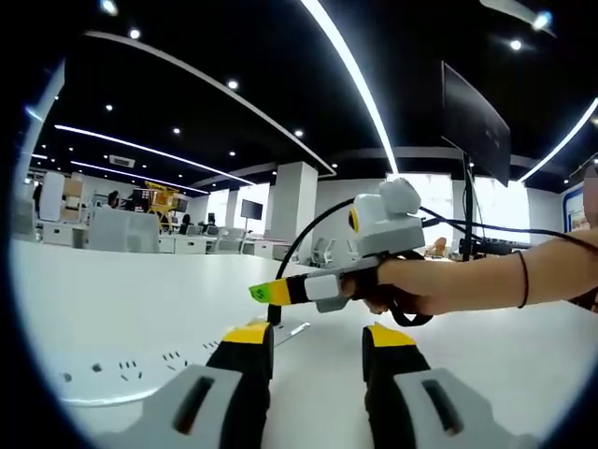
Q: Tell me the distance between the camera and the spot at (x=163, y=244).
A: About 1.55 metres
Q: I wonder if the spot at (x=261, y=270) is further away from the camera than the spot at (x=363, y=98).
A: Nope
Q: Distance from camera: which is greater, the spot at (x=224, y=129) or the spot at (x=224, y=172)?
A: The spot at (x=224, y=172)
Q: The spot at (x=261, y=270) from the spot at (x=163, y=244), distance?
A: About 1.68 metres
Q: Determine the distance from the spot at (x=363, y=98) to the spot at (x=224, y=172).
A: About 4.88 metres
